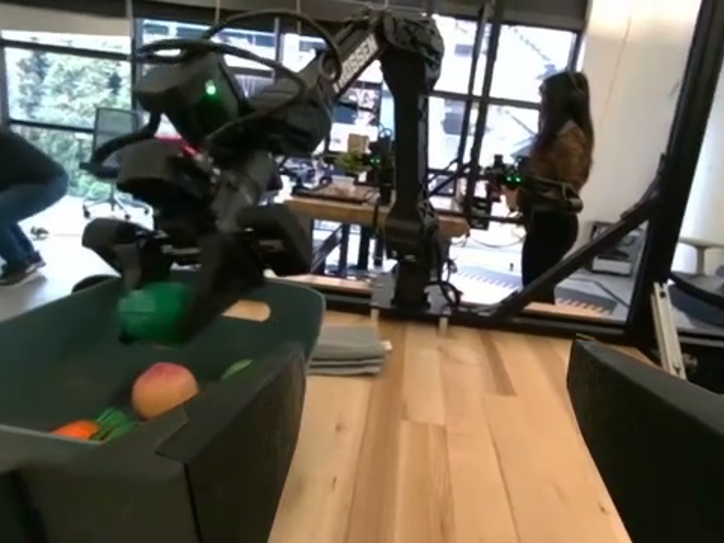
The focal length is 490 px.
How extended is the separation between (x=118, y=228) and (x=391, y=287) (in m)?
0.50

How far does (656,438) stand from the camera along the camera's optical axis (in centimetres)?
7.3

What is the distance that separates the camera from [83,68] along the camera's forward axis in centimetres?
399.3

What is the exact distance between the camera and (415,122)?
0.65 m

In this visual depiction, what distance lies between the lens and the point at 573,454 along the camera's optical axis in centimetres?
45.1

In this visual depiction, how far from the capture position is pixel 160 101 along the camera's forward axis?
38.4 centimetres

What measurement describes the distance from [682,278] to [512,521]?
2.87 m

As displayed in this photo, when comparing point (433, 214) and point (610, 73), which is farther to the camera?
point (610, 73)

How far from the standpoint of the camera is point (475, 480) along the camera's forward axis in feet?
1.32

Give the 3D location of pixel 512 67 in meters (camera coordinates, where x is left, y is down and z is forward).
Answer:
(-1.185, -1.611, 3.791)

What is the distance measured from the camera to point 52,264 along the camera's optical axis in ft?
10.98

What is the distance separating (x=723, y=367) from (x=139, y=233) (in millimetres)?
851

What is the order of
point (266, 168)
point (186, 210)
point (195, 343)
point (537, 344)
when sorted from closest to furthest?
point (186, 210) → point (266, 168) → point (195, 343) → point (537, 344)

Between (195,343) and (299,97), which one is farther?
(195,343)

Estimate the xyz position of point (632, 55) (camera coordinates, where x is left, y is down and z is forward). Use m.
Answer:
(-2.045, -1.635, 3.568)

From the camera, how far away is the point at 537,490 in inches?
15.57

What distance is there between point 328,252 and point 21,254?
1.80m
